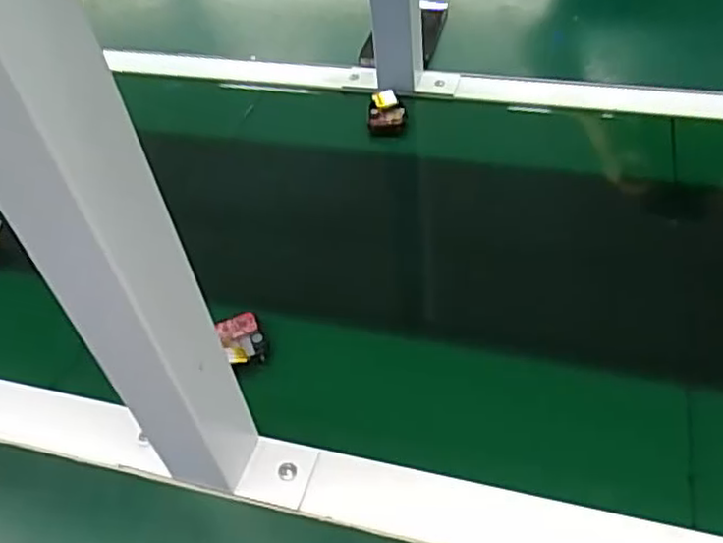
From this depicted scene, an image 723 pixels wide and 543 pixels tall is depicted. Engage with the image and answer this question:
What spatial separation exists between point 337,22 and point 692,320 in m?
0.903

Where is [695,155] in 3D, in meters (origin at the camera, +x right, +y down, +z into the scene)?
(0.602, -0.208, 1.166)

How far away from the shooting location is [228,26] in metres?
0.849

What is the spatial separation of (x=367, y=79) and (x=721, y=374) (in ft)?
3.236

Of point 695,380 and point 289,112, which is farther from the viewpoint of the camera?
point 695,380

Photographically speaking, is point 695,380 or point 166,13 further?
point 695,380

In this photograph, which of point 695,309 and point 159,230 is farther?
point 695,309

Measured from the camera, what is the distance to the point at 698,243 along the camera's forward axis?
124.5 cm

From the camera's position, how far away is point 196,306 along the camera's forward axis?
1.032 ft

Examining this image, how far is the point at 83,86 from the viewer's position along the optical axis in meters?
0.222

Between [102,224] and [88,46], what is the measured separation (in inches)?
2.40

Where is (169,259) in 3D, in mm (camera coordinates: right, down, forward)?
(-82, -5, 286)

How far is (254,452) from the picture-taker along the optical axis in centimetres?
39.9

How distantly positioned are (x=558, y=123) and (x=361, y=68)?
569 mm

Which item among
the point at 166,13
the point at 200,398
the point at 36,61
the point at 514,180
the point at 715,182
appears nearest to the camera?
the point at 36,61

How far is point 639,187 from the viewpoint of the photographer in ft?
3.716

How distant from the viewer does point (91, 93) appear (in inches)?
8.92

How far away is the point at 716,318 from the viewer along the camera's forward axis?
1.252 metres

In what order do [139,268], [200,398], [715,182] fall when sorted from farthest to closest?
[715,182] → [200,398] → [139,268]

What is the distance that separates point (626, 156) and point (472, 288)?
398 millimetres

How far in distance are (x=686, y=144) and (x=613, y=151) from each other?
145mm

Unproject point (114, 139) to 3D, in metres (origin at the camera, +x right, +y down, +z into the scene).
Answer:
(-0.088, -0.047, 0.239)

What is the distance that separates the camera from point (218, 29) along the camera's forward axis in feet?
2.774
